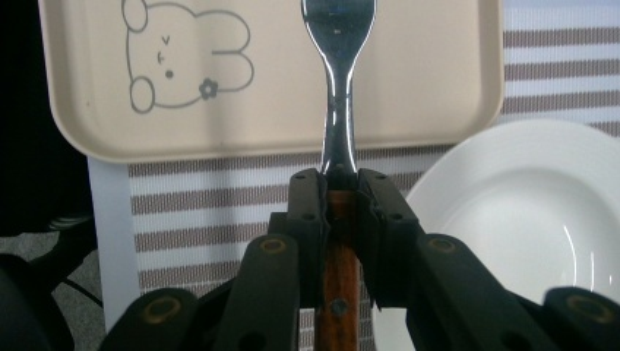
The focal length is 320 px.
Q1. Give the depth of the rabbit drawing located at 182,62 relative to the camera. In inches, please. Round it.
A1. approximately 7 inches

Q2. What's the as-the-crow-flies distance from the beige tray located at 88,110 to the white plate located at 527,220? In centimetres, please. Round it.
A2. approximately 29 centimetres

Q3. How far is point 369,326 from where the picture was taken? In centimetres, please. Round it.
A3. approximately 21 centimetres

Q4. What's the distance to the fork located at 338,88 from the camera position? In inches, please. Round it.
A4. approximately 4 inches

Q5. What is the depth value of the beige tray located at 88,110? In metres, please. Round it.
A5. approximately 0.18 metres

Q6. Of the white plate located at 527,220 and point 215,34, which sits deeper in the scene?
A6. the white plate located at 527,220

